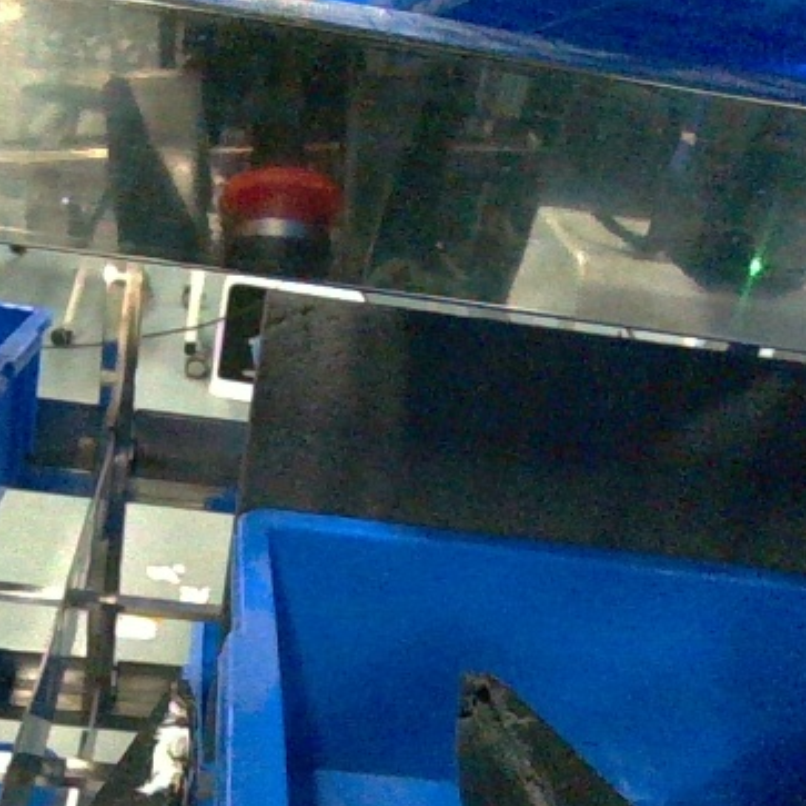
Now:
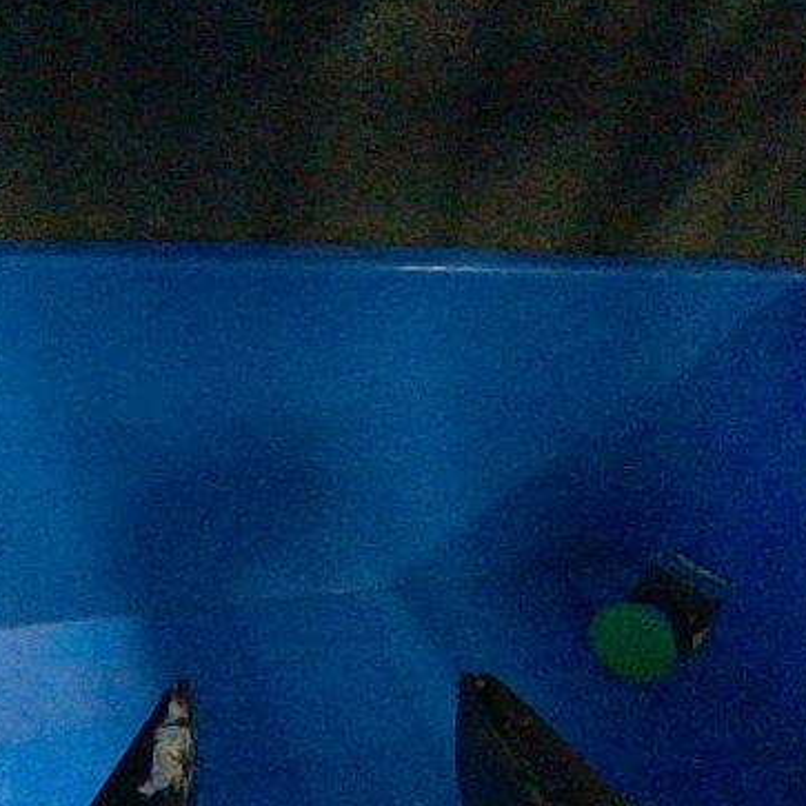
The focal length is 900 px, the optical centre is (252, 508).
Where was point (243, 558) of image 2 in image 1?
hidden
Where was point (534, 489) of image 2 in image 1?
[787, 747]
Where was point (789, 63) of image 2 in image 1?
out of view
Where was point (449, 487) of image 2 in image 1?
[717, 733]
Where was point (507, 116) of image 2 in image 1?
[784, 487]
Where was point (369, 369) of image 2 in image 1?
[667, 638]
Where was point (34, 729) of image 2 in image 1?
out of view
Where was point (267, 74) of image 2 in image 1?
[624, 452]
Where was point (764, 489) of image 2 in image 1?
out of view
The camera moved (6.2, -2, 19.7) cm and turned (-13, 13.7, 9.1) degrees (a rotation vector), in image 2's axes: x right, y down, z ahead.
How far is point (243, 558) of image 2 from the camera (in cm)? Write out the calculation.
Same point in image 1: hidden, so can't triangulate
Depth by eye: about 39.6 cm
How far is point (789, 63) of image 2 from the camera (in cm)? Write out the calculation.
Same point in image 1: out of view, so can't triangulate
Depth by eye: about 35.3 cm
